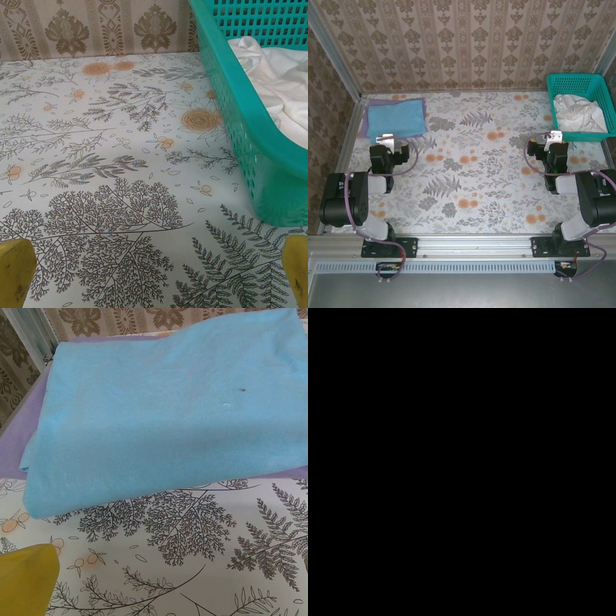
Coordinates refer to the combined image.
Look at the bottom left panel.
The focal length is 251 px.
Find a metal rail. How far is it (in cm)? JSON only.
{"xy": [30, 334], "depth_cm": 39.5}
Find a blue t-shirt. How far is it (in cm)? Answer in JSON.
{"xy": [187, 404], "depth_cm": 18.9}
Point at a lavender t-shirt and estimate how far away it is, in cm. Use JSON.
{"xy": [7, 445], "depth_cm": 21.6}
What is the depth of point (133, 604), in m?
0.146
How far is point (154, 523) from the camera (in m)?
0.177
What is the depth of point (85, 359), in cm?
24.9
